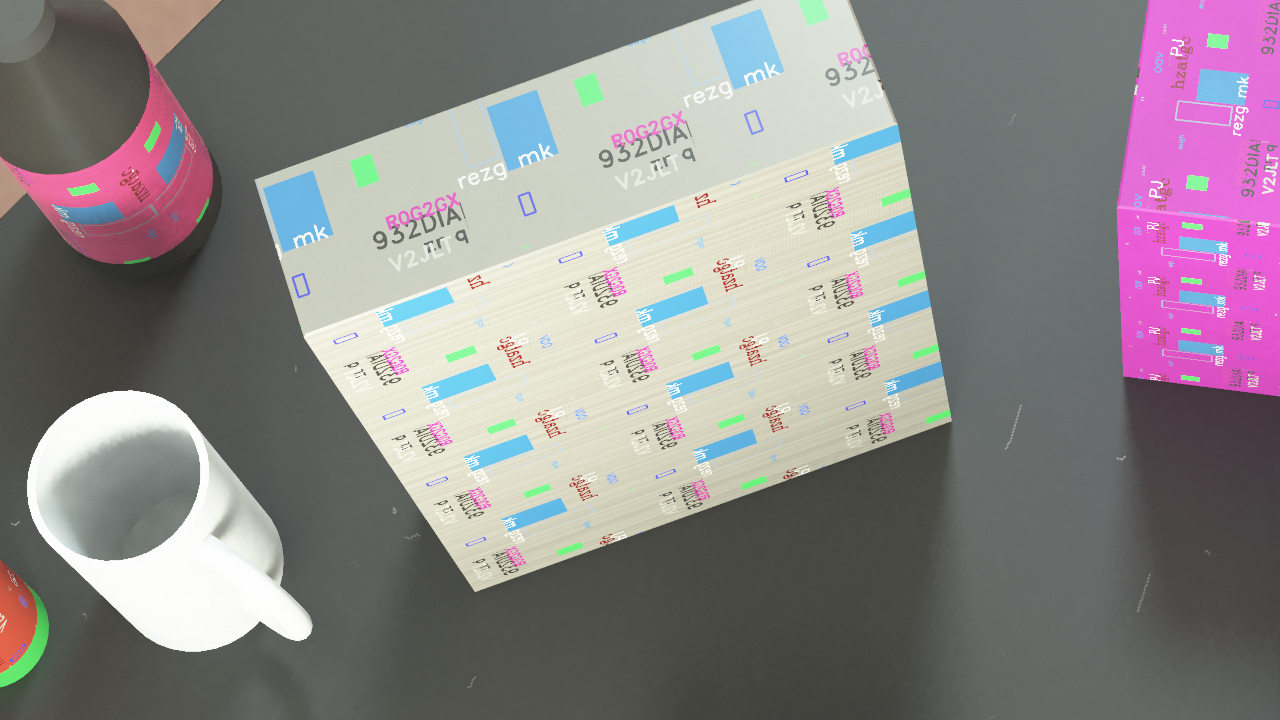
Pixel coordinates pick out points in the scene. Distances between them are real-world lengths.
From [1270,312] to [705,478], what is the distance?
212mm

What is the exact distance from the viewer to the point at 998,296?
1.34m

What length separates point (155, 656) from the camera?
1336 millimetres

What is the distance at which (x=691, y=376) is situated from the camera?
119.6cm

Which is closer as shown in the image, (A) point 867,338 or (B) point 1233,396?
(A) point 867,338

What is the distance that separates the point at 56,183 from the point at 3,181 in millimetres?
690

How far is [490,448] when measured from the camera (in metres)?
1.20

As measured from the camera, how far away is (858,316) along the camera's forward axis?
47.03 inches

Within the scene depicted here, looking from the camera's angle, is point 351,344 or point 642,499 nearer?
point 351,344

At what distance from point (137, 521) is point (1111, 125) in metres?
0.40

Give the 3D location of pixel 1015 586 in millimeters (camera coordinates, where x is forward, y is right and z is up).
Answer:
(1299, 136, -82)

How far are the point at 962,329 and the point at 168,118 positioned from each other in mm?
305

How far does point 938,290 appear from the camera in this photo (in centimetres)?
134.1

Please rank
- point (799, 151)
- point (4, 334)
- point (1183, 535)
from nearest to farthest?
point (799, 151), point (1183, 535), point (4, 334)

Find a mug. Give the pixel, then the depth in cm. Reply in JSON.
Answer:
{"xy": [136, 501], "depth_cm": 133.9}

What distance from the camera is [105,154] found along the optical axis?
128.7 cm

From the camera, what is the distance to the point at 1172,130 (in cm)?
116.8

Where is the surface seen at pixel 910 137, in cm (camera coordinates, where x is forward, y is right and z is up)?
(136.3, 10.3, 8.5)
